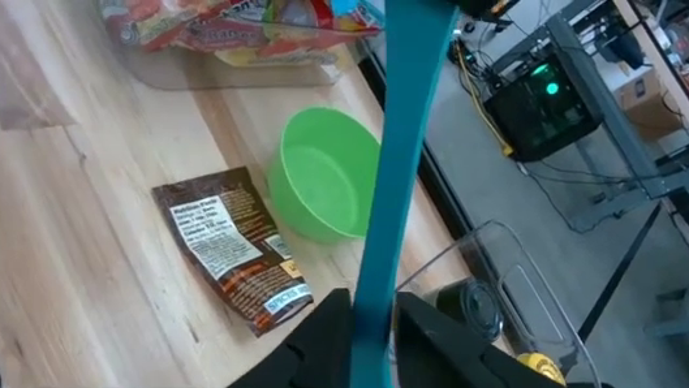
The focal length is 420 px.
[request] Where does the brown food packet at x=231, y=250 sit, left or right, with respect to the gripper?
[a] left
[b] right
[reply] a
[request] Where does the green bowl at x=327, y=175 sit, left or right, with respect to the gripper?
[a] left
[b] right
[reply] a
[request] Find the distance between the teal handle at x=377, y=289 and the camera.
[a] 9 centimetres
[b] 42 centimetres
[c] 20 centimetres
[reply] a
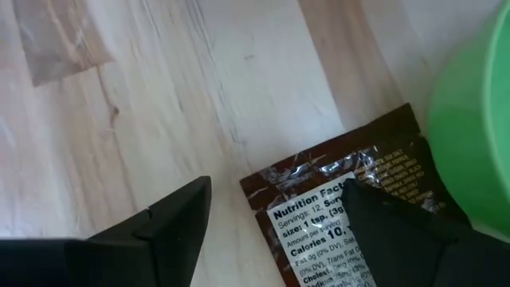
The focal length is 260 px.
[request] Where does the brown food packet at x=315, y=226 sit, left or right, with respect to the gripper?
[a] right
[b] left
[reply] a
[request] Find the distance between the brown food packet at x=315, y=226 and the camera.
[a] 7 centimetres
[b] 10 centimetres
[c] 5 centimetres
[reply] b
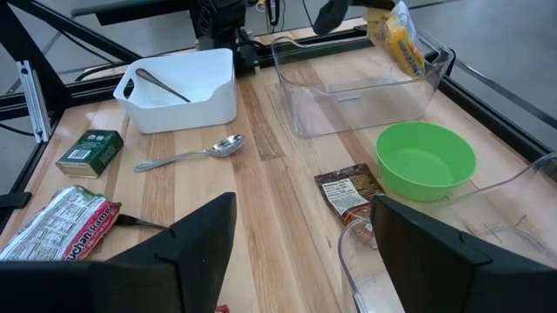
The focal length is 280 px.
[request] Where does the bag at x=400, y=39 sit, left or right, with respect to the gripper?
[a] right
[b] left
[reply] a
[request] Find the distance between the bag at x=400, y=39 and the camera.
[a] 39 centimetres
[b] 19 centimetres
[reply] a
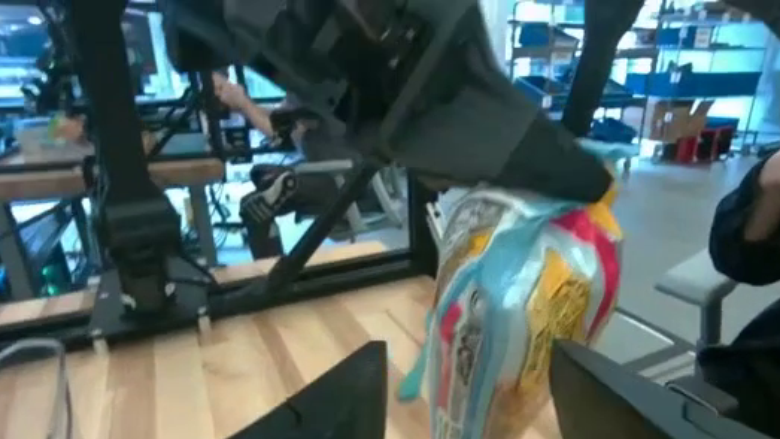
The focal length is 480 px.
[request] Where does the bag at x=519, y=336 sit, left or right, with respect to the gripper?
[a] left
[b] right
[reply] b
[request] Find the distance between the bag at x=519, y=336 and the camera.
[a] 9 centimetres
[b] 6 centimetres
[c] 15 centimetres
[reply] c
